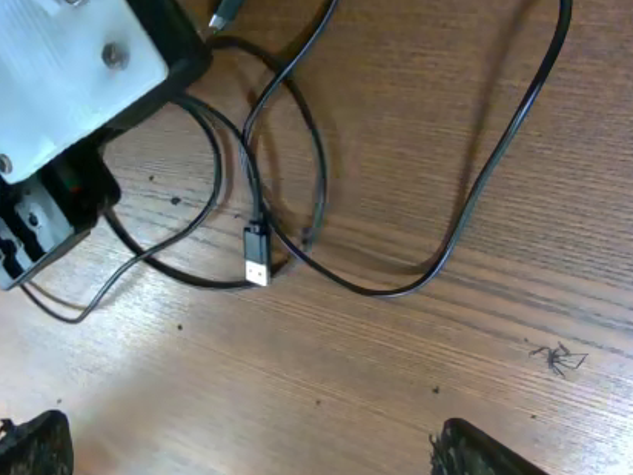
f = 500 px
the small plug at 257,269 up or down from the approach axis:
down
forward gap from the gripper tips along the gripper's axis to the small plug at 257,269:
16.3 centimeters
